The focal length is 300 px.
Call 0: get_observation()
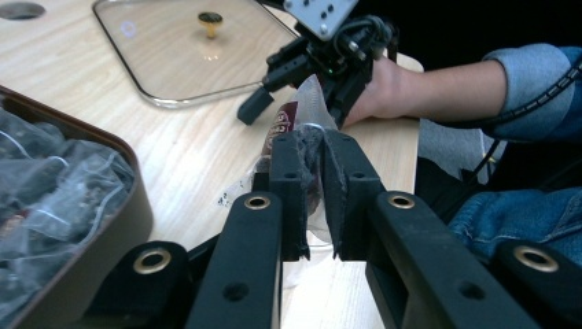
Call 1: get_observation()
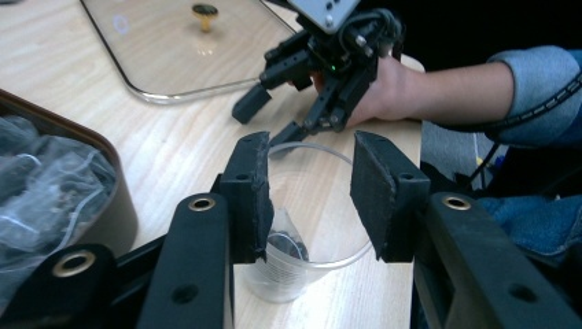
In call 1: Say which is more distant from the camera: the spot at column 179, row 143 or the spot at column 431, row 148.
spot at column 431, row 148

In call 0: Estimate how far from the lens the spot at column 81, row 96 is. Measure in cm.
29.7

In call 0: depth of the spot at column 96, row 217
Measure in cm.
17.1

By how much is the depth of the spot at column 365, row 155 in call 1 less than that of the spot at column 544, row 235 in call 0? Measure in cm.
17.5

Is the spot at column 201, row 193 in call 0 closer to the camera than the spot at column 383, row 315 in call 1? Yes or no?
No

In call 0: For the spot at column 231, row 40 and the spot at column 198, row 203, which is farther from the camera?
spot at column 231, row 40

